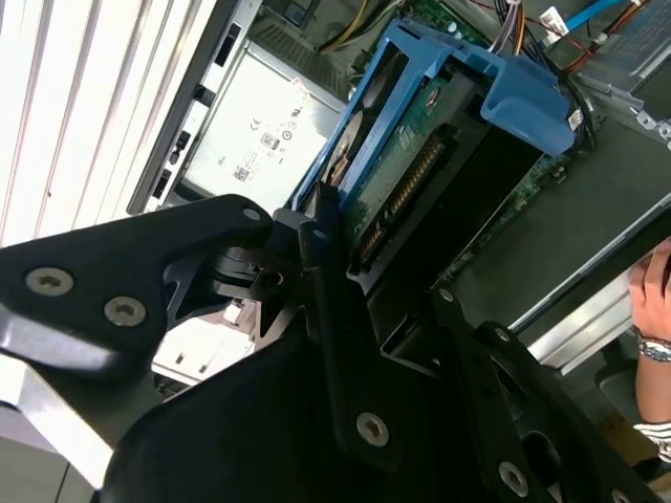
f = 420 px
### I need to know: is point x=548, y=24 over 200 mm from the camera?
yes

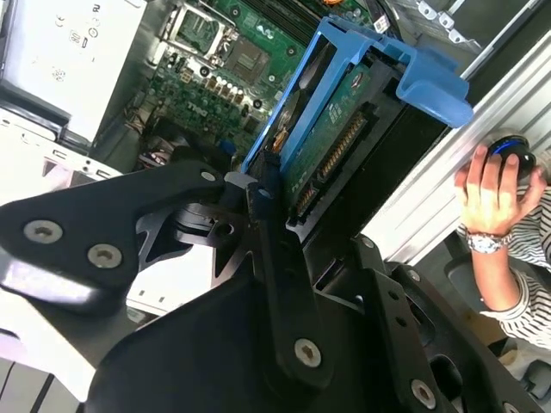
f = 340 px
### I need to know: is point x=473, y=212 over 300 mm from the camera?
yes

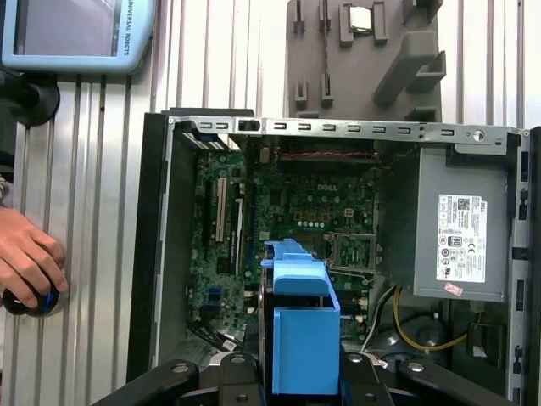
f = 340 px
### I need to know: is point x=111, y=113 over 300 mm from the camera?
yes

